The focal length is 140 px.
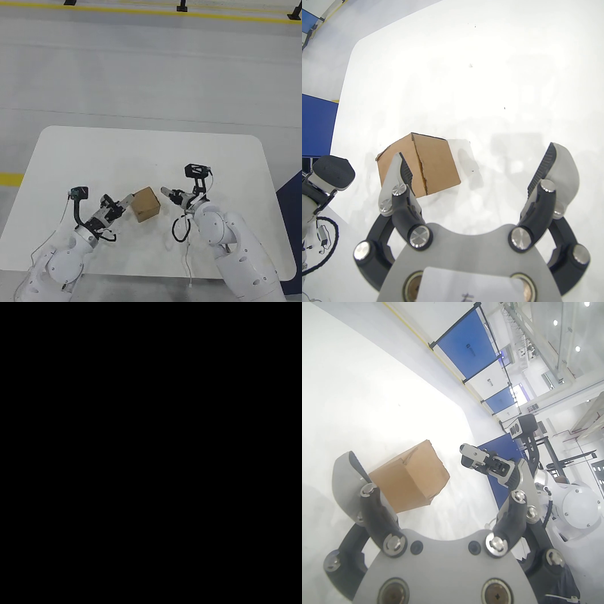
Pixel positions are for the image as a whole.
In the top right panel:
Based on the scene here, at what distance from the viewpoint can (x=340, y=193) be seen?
44.8 centimetres

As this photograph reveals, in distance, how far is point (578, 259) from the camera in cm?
5.6

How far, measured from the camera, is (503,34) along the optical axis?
0.210 meters

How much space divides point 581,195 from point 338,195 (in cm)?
60.5

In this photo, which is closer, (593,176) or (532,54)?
(593,176)

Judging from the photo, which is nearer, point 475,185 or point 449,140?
point 475,185

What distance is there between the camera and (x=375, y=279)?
0.061 m

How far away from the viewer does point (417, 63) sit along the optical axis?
1.019 feet

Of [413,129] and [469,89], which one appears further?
[413,129]

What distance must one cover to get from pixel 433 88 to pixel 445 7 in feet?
0.635

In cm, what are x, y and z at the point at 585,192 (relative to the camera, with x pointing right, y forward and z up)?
(15.5, 14.4, -4.9)

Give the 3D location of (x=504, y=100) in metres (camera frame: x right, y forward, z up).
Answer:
(0.081, 0.201, 0.077)

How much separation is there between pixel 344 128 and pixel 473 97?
45.4cm

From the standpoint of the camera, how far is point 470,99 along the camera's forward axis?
23.2 centimetres

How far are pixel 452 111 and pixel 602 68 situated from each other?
217mm

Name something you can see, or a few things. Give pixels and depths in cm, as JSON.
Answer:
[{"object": "carton", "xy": [424, 166], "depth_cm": 17.9}]

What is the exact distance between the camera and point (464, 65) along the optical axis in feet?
0.801

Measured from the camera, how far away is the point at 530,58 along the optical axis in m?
0.185
